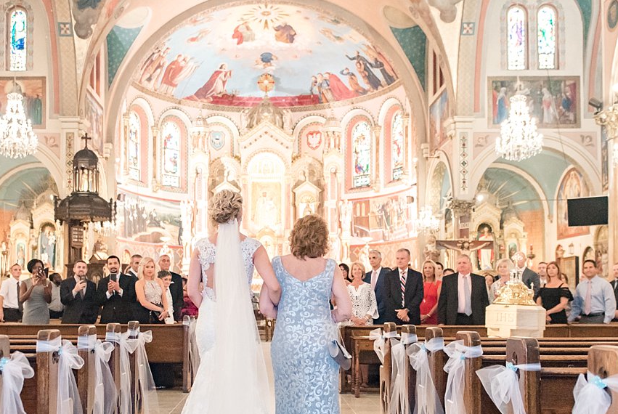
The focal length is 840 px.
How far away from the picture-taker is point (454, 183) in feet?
59.7

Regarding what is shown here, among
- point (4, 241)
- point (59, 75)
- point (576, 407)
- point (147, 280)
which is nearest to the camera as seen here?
point (576, 407)

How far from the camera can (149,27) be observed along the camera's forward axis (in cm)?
2152

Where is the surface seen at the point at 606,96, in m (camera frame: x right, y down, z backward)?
(4.63, -1.71, -13.45)

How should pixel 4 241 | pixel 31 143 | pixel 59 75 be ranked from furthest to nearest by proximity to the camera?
pixel 4 241, pixel 59 75, pixel 31 143

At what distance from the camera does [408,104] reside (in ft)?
86.2

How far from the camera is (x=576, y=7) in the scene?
18.5 meters

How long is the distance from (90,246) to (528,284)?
1037cm

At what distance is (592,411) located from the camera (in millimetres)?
2601

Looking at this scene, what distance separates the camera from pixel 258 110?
30.7 meters

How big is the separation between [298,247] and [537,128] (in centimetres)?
1337

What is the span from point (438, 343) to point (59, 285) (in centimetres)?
626

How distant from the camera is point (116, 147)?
2348 centimetres

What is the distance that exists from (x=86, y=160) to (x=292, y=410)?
37.7 ft

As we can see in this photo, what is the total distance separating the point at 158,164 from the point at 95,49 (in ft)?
34.7

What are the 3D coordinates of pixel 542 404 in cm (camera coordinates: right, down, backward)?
(94, 80, -340)

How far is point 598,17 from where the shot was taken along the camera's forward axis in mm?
17719

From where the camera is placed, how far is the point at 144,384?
661 centimetres

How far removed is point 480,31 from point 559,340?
1285 cm

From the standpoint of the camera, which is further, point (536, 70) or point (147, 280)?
point (536, 70)

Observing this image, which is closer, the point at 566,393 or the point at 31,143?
the point at 566,393

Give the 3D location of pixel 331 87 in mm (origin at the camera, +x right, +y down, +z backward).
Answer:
(767, -4145, -29676)

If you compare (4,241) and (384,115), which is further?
(384,115)
